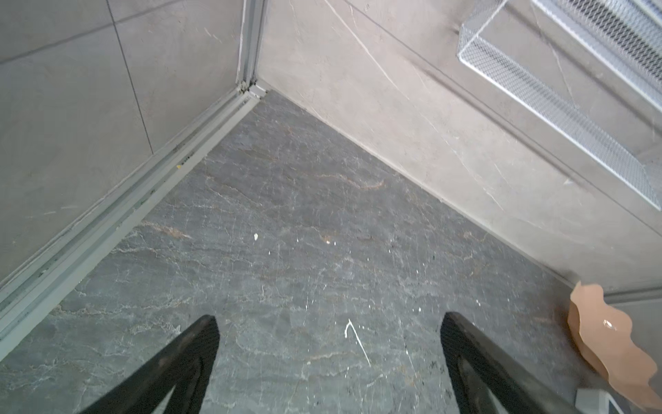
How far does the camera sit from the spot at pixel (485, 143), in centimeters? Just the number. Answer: 52.0
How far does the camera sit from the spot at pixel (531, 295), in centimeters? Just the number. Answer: 59.9
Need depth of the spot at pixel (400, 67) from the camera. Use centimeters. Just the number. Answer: 47.1
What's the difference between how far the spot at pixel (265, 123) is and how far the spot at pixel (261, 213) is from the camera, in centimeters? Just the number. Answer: 10.0
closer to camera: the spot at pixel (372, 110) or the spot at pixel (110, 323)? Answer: spot at pixel (110, 323)
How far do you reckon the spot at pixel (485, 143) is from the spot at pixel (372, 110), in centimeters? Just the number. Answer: 26.3
